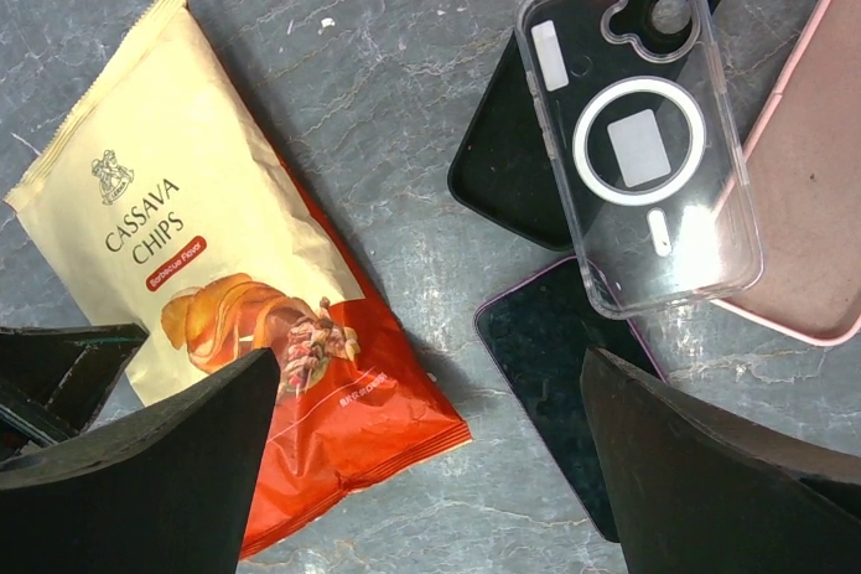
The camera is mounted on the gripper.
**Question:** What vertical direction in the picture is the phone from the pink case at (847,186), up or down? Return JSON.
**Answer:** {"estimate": "down"}

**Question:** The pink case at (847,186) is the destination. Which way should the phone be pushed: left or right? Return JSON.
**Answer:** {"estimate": "right"}

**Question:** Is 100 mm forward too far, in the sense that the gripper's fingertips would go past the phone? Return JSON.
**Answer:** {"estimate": true}

